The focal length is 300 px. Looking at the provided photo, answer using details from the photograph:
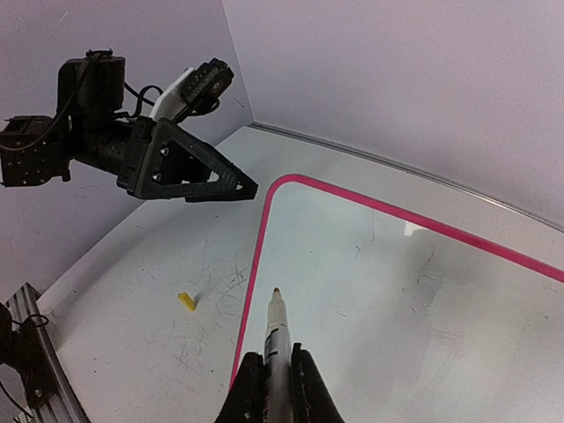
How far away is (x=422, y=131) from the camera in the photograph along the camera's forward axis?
548 mm

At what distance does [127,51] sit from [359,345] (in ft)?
2.235

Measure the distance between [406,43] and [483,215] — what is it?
1.094 ft

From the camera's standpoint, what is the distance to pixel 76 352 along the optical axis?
1.365 ft

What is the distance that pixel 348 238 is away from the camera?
0.662 feet

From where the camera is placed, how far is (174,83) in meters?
0.261

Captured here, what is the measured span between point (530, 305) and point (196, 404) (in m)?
0.385

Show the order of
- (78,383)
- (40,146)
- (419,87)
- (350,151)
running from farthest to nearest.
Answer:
(350,151) → (419,87) → (78,383) → (40,146)

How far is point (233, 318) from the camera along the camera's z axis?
0.424 meters

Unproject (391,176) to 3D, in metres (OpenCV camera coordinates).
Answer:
(0.230, -0.071, 0.568)

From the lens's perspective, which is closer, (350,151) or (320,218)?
(320,218)

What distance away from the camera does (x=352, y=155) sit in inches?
25.14

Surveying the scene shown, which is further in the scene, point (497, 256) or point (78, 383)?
point (78, 383)

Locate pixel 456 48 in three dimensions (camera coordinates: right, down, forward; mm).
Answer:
(298, -270, 391)

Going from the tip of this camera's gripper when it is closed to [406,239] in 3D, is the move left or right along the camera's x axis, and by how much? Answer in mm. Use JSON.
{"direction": "right", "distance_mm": 80}

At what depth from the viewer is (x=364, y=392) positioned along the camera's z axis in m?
0.197

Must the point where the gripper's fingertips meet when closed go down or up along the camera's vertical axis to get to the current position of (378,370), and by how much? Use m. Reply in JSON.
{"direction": "down", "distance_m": 0.062}

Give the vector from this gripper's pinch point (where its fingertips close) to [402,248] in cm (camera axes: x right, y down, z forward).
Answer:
(7.8, -2.9, 8.6)

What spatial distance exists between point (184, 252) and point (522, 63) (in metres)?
0.663

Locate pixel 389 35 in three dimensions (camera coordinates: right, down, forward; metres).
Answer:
(0.206, -0.319, 0.460)

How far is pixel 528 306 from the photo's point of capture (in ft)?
0.430

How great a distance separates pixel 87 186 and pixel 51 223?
0.118 metres

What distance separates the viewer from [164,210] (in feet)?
2.102

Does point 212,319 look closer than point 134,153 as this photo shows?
No

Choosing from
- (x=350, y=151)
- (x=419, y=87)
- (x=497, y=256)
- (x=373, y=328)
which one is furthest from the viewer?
(x=350, y=151)

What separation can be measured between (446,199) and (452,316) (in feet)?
1.318

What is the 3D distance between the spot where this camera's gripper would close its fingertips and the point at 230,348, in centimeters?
33.3
